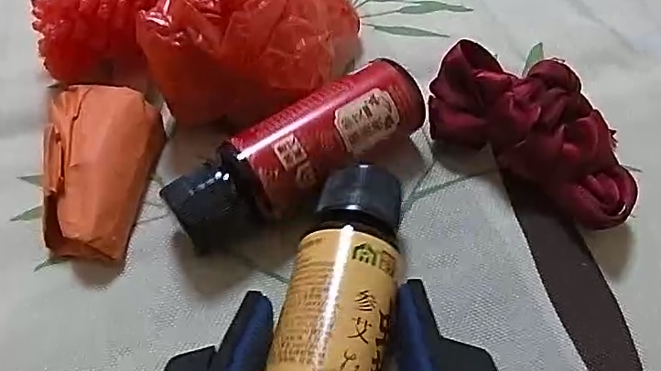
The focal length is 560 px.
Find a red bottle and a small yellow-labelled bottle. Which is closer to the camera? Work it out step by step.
Red bottle: pixel (280, 160), depth: about 13.0 cm
Small yellow-labelled bottle: pixel (326, 358), depth: about 9.9 cm
Compare the depths: 9.9 < 13.0
Closer to the camera: small yellow-labelled bottle
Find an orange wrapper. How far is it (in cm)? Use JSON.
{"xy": [102, 140], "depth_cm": 14.2}
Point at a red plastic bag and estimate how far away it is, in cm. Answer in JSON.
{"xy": [240, 40], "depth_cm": 13.7}
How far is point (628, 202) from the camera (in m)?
0.130
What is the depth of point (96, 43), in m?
0.154
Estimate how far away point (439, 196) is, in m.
0.149
